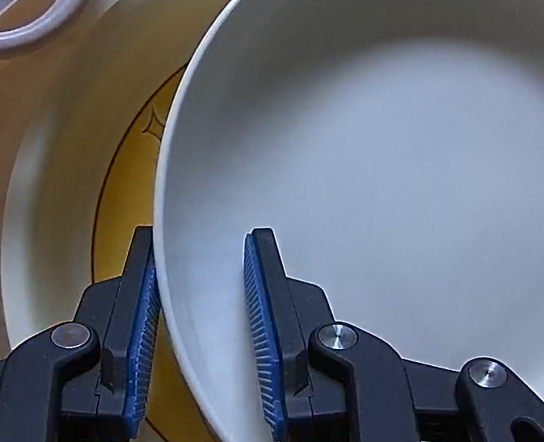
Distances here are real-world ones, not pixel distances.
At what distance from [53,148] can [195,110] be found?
35mm

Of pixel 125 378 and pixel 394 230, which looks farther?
pixel 394 230

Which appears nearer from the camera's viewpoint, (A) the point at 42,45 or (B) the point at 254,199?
(A) the point at 42,45

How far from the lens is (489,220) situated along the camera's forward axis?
14.6 centimetres

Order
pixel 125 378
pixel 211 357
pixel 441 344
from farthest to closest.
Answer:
pixel 441 344, pixel 211 357, pixel 125 378

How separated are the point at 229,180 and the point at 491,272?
0.085m

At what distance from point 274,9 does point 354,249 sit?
69mm

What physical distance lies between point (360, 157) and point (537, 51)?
0.265 feet

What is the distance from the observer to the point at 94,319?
0.288 ft

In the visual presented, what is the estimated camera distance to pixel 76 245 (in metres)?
0.115

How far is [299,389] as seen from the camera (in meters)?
0.079

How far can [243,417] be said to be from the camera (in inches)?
4.23

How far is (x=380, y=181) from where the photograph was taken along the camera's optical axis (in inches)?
5.57

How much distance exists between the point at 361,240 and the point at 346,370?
0.063 metres

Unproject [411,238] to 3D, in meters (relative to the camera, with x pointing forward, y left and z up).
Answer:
(0.141, -0.040, -0.006)

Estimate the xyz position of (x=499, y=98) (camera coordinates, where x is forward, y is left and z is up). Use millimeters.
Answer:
(152, -78, 37)

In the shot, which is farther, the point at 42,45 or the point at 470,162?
the point at 470,162

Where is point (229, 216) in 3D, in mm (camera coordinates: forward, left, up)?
(125, 11, 1)

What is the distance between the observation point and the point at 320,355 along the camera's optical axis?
0.083 m

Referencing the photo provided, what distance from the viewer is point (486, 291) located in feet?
0.465

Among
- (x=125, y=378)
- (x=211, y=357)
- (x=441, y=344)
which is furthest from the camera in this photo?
(x=441, y=344)

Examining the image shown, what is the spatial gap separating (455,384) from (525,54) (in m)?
0.124

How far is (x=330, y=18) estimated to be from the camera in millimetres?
135
